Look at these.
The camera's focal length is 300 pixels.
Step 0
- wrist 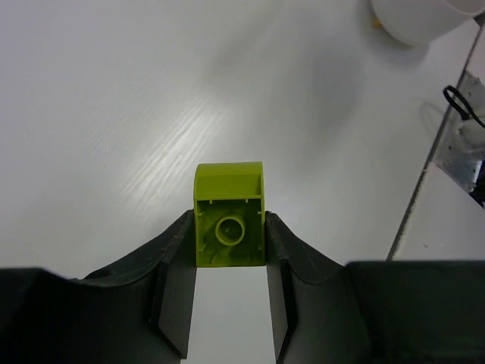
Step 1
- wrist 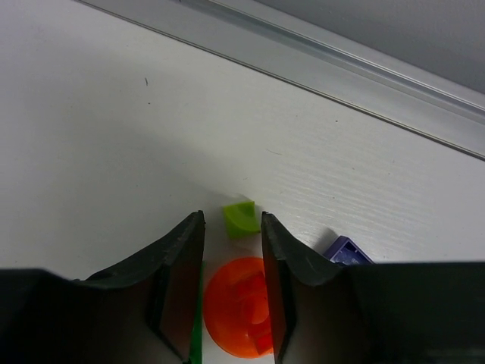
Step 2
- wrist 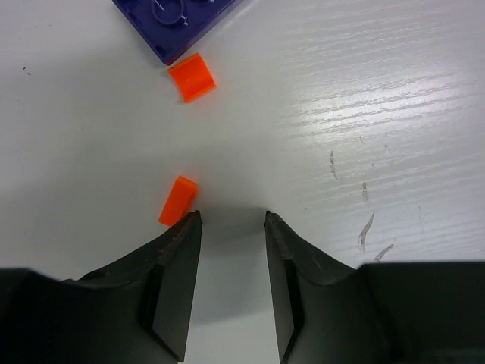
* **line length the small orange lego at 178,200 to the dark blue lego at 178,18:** 80 mm.
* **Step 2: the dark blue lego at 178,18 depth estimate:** 120 mm.
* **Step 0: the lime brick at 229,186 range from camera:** 134 mm.
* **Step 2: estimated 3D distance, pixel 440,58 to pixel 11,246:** 230 mm.
